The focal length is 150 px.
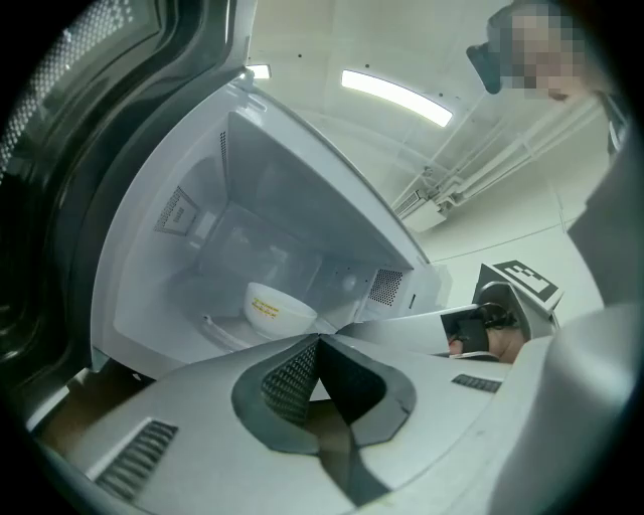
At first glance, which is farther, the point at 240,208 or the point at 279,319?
the point at 240,208

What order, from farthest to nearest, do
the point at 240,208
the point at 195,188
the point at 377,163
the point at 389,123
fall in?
1. the point at 377,163
2. the point at 389,123
3. the point at 240,208
4. the point at 195,188

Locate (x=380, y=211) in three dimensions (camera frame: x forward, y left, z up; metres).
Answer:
(0.155, -0.064, 0.050)

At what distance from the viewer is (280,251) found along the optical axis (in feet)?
1.22

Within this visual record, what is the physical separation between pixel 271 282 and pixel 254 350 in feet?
1.00

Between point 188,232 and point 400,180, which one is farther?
point 400,180

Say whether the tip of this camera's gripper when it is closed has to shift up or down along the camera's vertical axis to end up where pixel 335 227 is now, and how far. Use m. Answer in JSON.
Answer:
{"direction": "up", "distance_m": 0.095}

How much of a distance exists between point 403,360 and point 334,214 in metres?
0.15

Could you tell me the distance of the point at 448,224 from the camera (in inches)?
92.32

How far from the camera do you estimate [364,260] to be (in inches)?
10.92

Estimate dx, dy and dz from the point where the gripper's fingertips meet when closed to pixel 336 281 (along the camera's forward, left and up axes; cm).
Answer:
(22.2, -2.4, 0.2)

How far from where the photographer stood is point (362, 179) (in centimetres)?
13.5

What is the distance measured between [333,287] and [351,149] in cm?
309.8

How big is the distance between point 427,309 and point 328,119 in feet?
10.18

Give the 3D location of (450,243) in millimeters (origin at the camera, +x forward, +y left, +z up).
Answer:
(2138, -2179, 238)

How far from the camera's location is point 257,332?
0.16 meters

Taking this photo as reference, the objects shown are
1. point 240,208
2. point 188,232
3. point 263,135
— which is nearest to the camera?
point 263,135

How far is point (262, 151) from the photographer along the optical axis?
111 millimetres

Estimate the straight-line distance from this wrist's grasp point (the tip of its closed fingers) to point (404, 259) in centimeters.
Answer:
14.1

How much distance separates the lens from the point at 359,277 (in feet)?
0.93

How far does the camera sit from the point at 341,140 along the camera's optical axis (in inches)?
94.88

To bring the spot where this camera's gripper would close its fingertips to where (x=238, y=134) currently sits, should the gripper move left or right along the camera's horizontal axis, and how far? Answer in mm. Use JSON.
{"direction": "left", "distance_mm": 75}

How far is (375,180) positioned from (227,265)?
343.7cm

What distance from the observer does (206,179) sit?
0.14 meters

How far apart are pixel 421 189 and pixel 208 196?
3.08 metres

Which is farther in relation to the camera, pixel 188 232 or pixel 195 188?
pixel 188 232

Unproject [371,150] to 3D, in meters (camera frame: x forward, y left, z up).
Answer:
(2.336, -0.894, 1.941)
